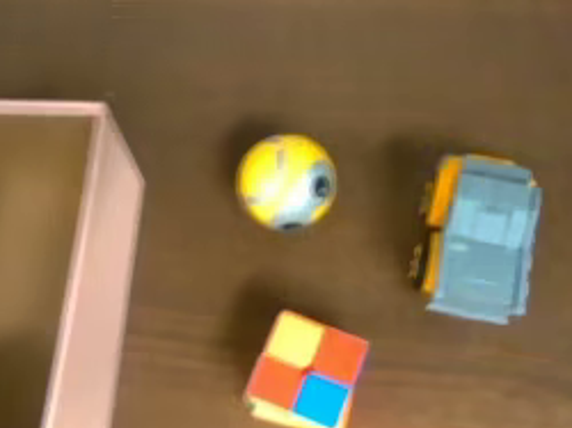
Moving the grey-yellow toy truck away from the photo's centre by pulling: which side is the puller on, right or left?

right

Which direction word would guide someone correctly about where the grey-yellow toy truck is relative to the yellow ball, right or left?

right

